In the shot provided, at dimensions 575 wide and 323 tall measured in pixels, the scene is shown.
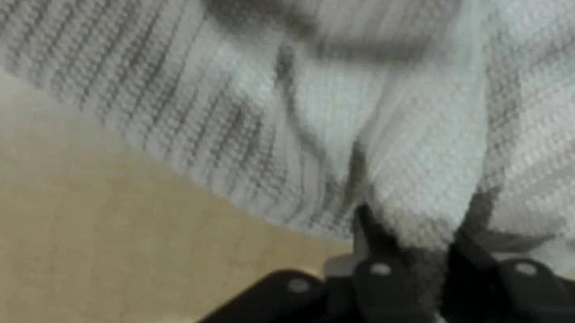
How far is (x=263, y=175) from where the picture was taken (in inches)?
6.47

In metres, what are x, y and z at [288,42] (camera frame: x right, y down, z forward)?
(0.000, -0.032, 0.159)

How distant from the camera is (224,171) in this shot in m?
0.17

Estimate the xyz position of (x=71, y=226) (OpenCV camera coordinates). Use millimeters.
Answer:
(-69, 21, 189)

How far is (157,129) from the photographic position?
6.45 inches

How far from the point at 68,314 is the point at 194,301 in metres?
0.04

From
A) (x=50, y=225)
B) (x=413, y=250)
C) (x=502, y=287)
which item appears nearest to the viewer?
(x=502, y=287)

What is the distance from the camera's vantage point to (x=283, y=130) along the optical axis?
16.2cm

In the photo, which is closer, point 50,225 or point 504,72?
point 504,72

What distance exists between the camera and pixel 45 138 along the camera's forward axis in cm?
18.3

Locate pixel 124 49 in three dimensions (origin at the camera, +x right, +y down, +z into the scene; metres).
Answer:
(-0.043, -0.030, 0.159)

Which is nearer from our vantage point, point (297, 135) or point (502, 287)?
point (502, 287)

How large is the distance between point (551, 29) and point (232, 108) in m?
0.09

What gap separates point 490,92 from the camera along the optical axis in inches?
6.02

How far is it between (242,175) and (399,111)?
1.85 inches

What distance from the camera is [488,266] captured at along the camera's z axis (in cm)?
12.6

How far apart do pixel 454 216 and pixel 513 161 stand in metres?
0.03

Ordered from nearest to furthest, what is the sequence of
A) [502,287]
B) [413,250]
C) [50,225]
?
[502,287] < [413,250] < [50,225]

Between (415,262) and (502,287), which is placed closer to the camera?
(502,287)

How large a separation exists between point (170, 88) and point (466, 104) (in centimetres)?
7.8

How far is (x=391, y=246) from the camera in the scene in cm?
14.4

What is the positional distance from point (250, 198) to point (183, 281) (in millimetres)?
42

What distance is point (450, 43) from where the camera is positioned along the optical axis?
5.80 inches
